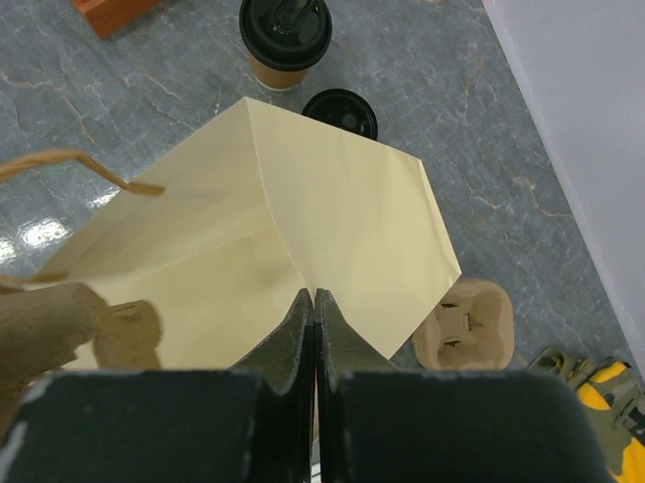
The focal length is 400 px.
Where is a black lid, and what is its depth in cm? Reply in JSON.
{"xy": [339, 108], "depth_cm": 45.4}
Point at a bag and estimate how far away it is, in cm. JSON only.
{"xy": [608, 389], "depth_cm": 49.0}
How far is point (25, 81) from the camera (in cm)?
40.9
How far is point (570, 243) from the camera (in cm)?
54.3
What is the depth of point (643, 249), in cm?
49.0
